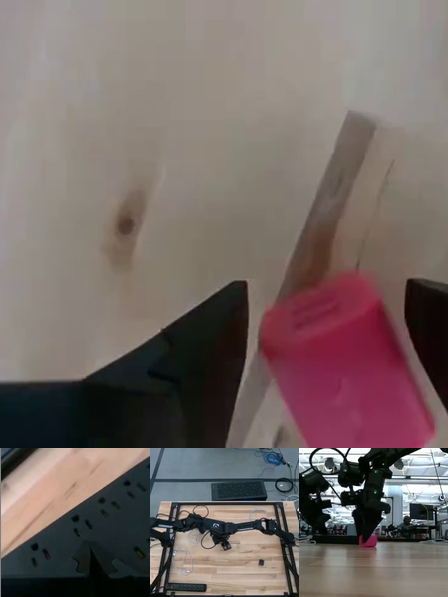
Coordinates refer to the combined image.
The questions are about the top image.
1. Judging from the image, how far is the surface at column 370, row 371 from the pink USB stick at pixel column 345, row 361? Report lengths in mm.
Approx. 6 millimetres
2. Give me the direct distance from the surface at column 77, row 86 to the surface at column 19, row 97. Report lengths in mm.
Approx. 17 millimetres
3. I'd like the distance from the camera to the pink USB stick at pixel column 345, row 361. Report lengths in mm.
Approx. 90 millimetres
